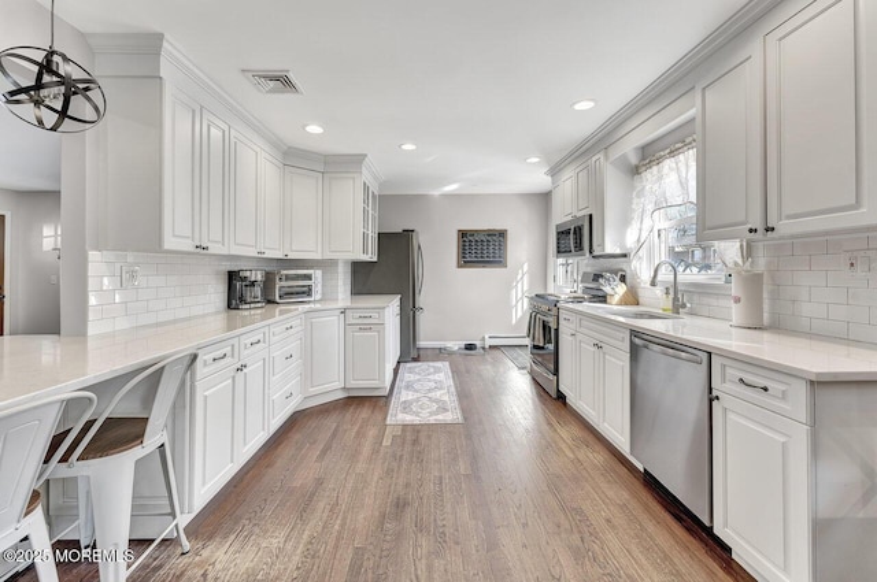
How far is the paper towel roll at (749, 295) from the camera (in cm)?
204.3
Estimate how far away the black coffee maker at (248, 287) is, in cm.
331.1
